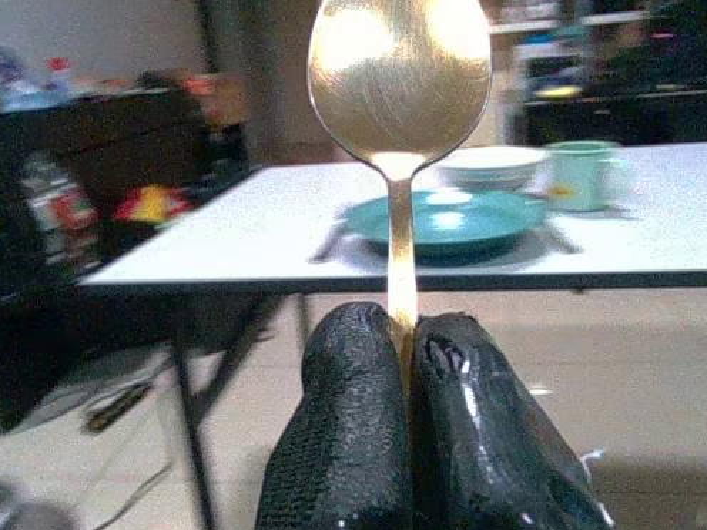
### For this photo, is the spot at [416, 344] or the spot at [365, 99] closer to the camera?
the spot at [416, 344]

### Order the spot at [300, 472] and the spot at [434, 131] by distance to the camera: which is closest?
the spot at [300, 472]

### Depth-wise, which is further back, the spot at [348, 381] or the spot at [520, 198]?
the spot at [520, 198]

### Compute the depth of the spot at [683, 268] in camera coordinates. [inches]
21 inches

